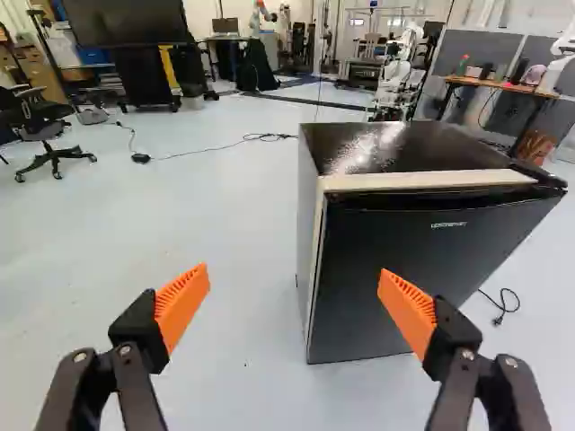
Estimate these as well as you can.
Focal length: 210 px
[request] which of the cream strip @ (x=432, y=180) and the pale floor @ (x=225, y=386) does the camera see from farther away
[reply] pale floor
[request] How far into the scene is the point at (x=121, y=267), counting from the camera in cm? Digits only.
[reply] 110.0
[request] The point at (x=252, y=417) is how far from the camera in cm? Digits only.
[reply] 66.7
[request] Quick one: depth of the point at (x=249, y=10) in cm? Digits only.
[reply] 453.2
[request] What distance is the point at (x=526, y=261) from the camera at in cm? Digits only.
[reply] 126.1
